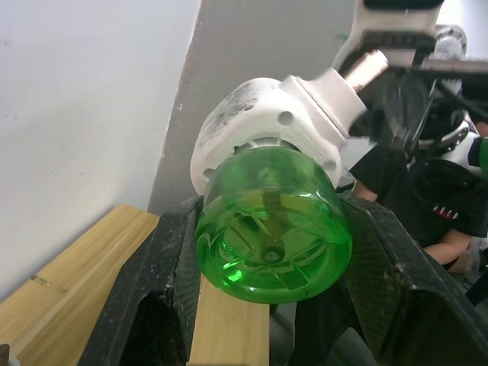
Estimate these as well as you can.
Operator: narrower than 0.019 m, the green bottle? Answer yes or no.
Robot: No
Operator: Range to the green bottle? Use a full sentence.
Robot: From the look of it, the green bottle is 0.082 m from the camera.
